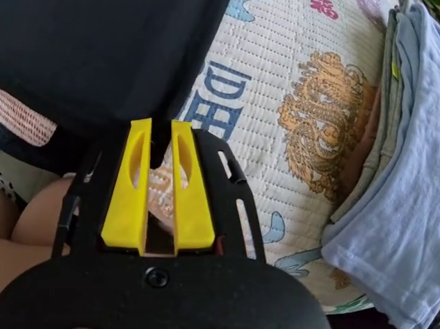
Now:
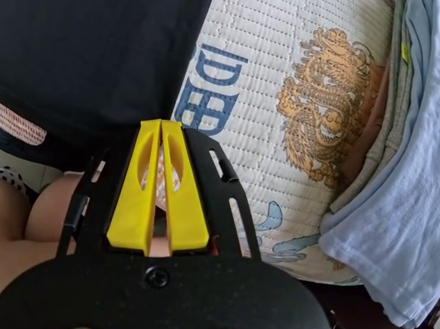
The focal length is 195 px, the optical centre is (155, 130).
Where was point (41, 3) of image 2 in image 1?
[64, 10]
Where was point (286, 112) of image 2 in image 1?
[286, 126]
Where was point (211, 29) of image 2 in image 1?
[219, 48]
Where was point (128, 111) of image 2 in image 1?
[140, 113]
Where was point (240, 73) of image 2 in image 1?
[244, 88]
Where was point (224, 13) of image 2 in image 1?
[231, 35]
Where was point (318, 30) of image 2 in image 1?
[314, 53]
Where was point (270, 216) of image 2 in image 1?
[273, 228]
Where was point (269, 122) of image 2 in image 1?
[271, 134]
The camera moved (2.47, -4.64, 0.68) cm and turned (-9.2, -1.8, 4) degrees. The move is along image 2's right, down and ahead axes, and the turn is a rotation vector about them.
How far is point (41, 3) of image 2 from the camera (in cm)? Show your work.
In image 1: (64, 10)
Lens distortion: too large to triangulate
Depth by eye ≈ 32.7 cm
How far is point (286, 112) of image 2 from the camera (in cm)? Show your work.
In image 1: (286, 126)
Lens distortion: too large to triangulate
Depth by eye ≈ 30.7 cm
